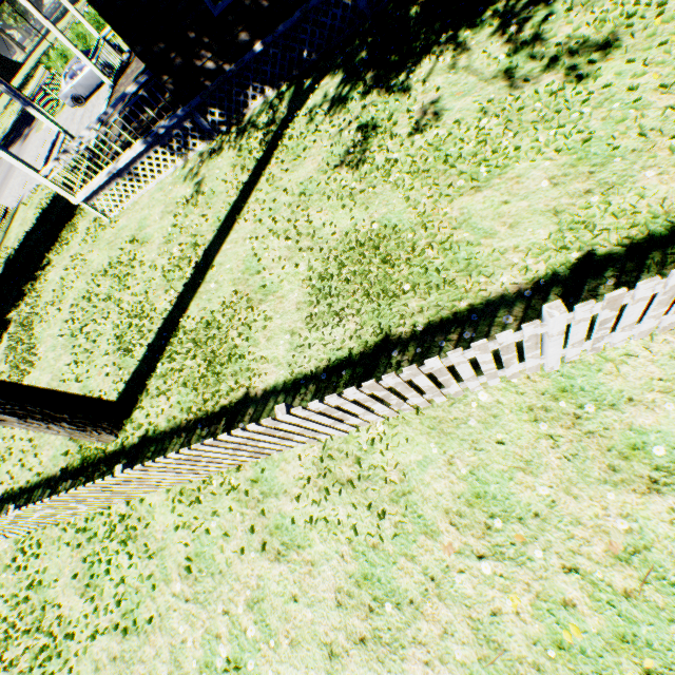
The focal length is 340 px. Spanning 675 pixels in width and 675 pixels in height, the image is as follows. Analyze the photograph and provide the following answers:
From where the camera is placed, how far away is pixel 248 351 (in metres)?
5.84

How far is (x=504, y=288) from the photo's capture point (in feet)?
13.6

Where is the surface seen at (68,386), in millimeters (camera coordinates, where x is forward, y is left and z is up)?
(8594, 6862, -1249)

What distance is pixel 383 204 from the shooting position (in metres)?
5.67

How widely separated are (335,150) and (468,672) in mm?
7922

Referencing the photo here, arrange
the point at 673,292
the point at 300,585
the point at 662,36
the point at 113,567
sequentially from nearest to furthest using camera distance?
the point at 673,292, the point at 300,585, the point at 662,36, the point at 113,567

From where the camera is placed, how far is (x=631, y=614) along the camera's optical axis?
268cm

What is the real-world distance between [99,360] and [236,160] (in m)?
6.10

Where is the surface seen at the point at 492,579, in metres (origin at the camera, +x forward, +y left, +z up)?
(3.17, -1.45, -2.28)

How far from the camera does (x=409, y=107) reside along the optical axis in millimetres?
6273

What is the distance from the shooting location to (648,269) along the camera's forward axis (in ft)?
11.4

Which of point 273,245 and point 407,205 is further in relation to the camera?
point 273,245

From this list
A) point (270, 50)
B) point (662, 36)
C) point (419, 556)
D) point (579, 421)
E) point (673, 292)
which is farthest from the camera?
point (270, 50)

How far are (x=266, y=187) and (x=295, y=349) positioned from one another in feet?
14.2

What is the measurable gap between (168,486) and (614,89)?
8477 mm

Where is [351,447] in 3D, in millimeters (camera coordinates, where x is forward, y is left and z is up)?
(4328, -183, -1413)

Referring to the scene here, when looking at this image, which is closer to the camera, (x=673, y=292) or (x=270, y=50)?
(x=673, y=292)

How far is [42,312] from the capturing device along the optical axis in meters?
11.4

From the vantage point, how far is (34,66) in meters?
54.2

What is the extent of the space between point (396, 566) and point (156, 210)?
425 inches

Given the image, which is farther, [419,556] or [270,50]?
[270,50]

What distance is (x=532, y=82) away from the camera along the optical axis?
16.8 ft

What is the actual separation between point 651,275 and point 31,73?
8138 cm
